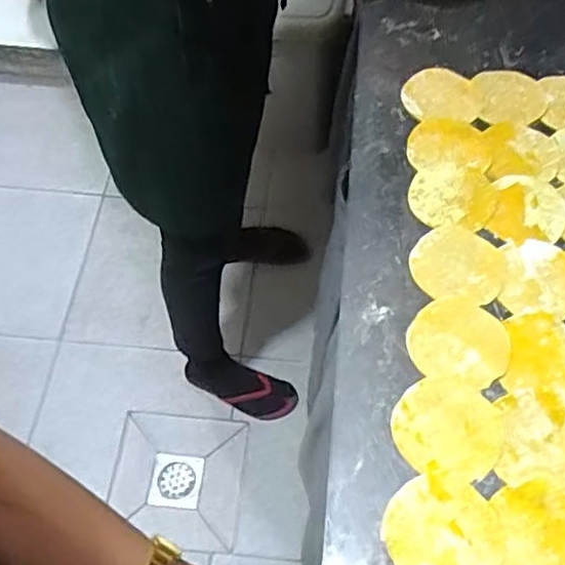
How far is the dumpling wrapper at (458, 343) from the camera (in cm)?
56.0
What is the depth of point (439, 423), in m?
0.520
